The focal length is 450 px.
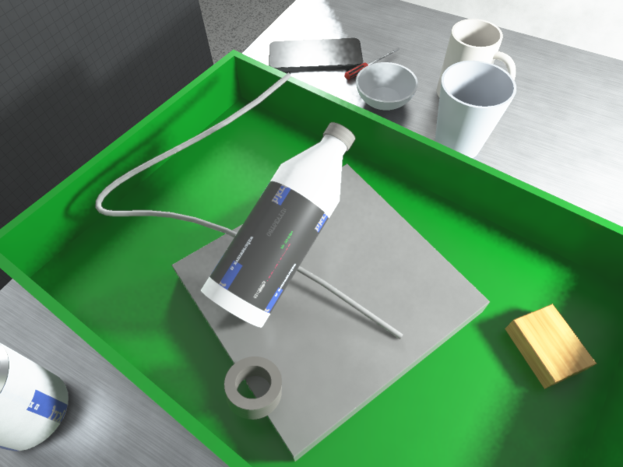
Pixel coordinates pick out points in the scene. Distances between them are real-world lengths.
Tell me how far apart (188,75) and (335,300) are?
3.061ft

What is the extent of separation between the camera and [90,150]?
39.28 inches

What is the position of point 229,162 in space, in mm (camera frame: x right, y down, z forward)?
(-112, -97, 616)

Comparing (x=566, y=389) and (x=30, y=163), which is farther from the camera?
(x=30, y=163)

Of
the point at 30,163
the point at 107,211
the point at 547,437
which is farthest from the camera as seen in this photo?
the point at 30,163

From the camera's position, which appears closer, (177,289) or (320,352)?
(320,352)

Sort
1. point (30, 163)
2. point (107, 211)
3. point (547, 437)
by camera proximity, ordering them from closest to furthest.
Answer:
point (547, 437) < point (107, 211) < point (30, 163)

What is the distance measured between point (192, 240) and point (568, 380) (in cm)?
43.5

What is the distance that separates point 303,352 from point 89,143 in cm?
79.2

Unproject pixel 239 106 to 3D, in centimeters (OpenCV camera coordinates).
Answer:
(-10.8, -19.2, 67.7)

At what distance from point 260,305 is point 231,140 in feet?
1.02

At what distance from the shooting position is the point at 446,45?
2.471ft

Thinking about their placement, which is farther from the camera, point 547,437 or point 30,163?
point 30,163

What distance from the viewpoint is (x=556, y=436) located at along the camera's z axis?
1.378ft

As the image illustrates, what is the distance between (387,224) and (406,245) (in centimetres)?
3.4

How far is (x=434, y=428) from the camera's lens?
0.43 metres

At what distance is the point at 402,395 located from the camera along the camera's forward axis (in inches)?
17.45

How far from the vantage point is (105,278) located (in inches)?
20.52

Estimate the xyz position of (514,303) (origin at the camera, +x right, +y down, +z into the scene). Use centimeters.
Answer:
(22.2, 7.7, 49.3)

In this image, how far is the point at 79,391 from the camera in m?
0.45

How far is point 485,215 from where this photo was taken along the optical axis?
1.813 feet

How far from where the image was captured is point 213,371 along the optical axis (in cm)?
45.9

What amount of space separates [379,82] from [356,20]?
0.596 feet
